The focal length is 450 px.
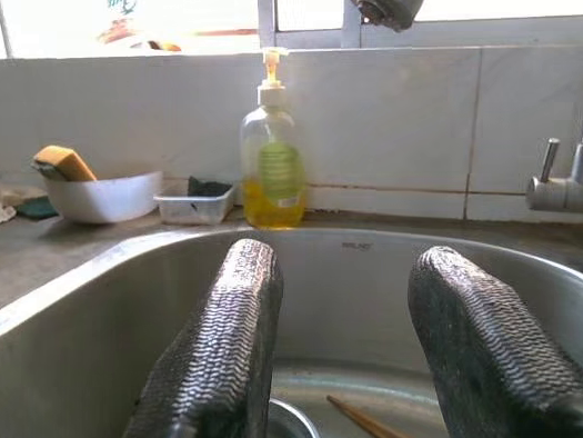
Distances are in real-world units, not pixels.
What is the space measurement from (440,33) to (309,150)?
0.653 ft

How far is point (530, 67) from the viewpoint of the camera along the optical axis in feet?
1.471

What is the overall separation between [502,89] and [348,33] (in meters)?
0.189

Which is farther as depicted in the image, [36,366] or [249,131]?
[249,131]

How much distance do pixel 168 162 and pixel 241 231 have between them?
0.516ft

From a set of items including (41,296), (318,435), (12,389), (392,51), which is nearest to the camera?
(12,389)

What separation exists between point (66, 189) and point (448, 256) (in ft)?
1.575

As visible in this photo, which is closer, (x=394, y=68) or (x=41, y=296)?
(x=41, y=296)

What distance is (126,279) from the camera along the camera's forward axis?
41.1 centimetres

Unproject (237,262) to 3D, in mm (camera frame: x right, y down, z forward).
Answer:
(-11, 9, 88)

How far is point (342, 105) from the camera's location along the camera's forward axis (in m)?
0.505

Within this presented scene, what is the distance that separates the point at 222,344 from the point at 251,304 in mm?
10

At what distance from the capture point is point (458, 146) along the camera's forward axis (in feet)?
1.595

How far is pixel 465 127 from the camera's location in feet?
1.571

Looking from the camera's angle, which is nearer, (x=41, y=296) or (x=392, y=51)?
(x=41, y=296)

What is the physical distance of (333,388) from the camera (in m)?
0.512

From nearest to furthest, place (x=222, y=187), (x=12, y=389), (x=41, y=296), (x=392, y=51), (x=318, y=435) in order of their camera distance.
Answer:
(x=12, y=389), (x=41, y=296), (x=318, y=435), (x=392, y=51), (x=222, y=187)

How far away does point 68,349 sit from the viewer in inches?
13.71

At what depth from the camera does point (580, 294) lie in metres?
0.363

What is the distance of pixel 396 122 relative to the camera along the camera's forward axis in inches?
19.51

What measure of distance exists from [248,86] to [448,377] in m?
0.485

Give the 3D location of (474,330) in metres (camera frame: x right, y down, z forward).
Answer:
(0.029, 0.018, 0.070)

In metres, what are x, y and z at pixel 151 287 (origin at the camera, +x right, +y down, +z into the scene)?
(-0.134, 0.065, 0.436)
